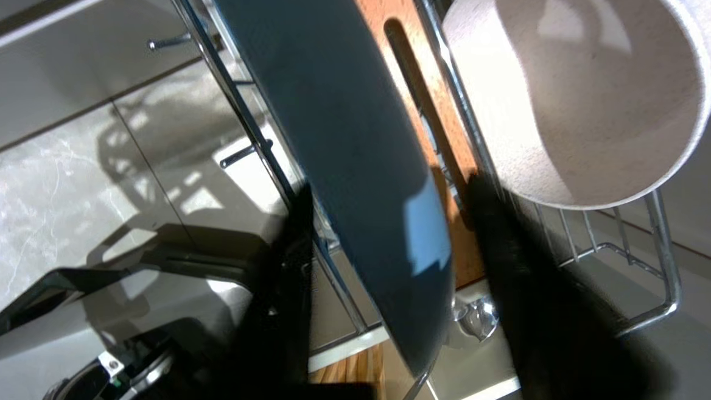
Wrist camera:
distance from camera to pixel <419, 13>?
a. 92 cm
b. 53 cm
c. 17 cm
d. 30 cm
=> c
Determine whether pixel <453, 179> is located at a distance greater than 10 cm from the camera.
a. No
b. Yes
=> b
Tell me how far into the scene pixel <445, 385> sits, measured from the camera.
a. 17 cm
b. 25 cm
=> b
which one closer to camera, pixel <397, 1> or pixel <162, 338>?
a. pixel <162, 338>
b. pixel <397, 1>
=> b
Where along the depth axis is pixel <470, 153>, counting from the camera?
a. 19 cm
b. 9 cm
c. 13 cm
d. 28 cm
=> a
From where this photo was taken, how far away is pixel <459, 111>?
a. 36 cm
b. 19 cm
c. 10 cm
=> b
Report the point-to-point distance between pixel <419, 13> and pixel <397, 1>. A rough figure will do.
=> 1 cm
